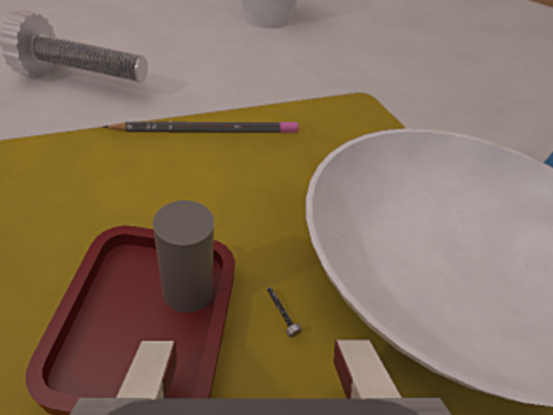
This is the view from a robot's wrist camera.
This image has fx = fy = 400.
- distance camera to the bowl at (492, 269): 23.5 centimetres
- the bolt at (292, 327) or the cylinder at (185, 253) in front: the cylinder
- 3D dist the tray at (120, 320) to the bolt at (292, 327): 8.1 centimetres
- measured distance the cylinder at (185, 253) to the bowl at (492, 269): 17.6 centimetres
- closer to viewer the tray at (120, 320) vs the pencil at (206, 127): the tray
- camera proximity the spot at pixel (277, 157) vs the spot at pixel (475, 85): the spot at pixel (277, 157)
